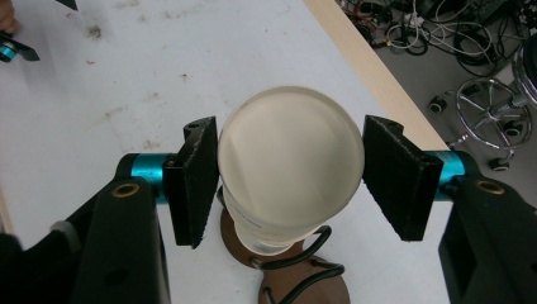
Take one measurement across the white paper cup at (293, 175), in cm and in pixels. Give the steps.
True span ≈ 5.4 cm
Edges: (246, 99), (322, 222)
Apparent span = √((322 - 246)² + (222 - 99)²) = 145 px
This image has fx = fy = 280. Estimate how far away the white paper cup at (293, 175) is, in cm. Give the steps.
Depth = focal length · true span / apparent span = 280 · 5.4 / 145 = 10.4 cm
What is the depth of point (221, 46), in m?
0.433
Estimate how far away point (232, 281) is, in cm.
32.2
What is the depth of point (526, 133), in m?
1.204
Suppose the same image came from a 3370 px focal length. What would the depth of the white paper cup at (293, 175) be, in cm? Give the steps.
Depth = focal length · true span / apparent span = 3370 · 5.4 / 145 = 125.5 cm
